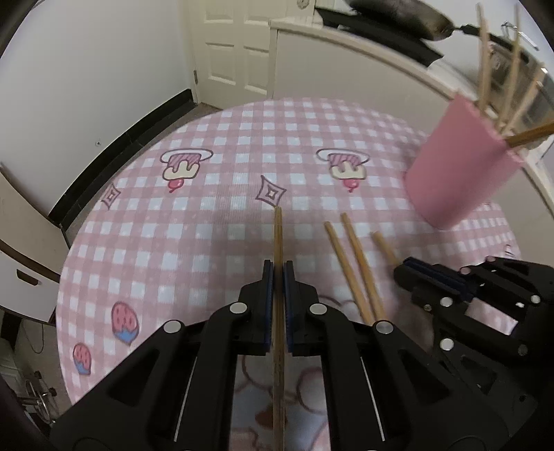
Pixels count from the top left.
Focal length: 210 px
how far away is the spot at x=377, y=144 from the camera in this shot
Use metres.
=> Looks like 0.208 metres.
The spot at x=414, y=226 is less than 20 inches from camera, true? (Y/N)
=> Y
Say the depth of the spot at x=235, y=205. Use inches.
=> 6.2 inches from the camera.
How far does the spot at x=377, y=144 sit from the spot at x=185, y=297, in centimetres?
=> Around 22.9 centimetres.
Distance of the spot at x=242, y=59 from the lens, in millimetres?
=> The spot at x=242, y=59 sits about 925 millimetres away.
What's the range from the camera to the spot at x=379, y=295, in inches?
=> Close to 5.1 inches.
